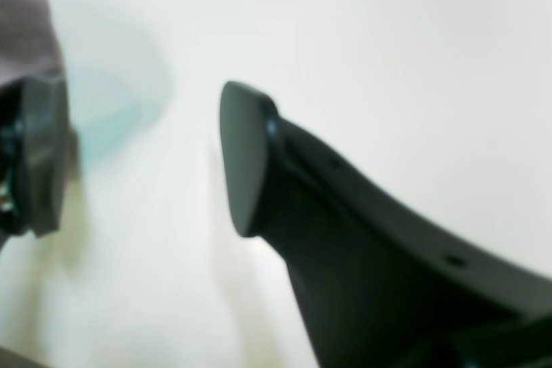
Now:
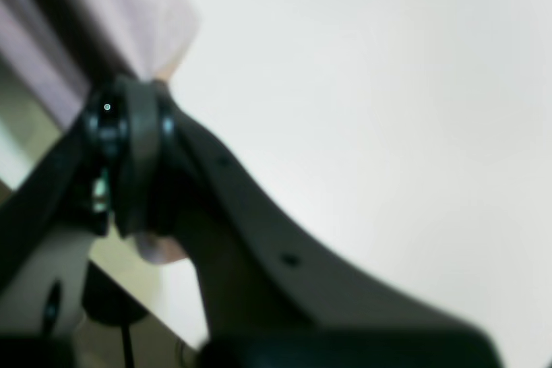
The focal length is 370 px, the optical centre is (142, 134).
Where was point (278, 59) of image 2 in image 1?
[174, 73]
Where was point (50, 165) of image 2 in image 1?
on the gripper
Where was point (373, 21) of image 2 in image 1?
[280, 4]
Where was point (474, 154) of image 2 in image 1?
[440, 131]
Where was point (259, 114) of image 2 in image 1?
[167, 142]
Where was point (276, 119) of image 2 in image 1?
[190, 143]
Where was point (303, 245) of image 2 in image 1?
on the gripper
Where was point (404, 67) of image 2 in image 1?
[330, 49]
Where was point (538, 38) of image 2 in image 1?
out of view
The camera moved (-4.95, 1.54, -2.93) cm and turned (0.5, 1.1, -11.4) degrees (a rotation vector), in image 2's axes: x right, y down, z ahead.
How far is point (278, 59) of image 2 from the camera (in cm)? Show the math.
In image 1: (174, 73)
Lens distortion: small
Corrected for the turn = (174, 73) rotated by (-0.5, -1.1, 11.4) degrees = (178, 83)
Disparity in x = 178 - 278 = -100 px
Pixels from centre = 178 - 142 = 36 px
Depth = (focal length · move right - pixels from centre · move ahead) / disparity = (370 · (-4.95) - 36 · (-2.93)) / (-100) = (-1831.5 - (-105.48)) / (-100) = -1726.02 / (-100) = 17.3 cm
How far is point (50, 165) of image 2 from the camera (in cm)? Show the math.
In image 1: it moves with the camera, so can't triangulate
Depth by eye ≈ 8.4 cm
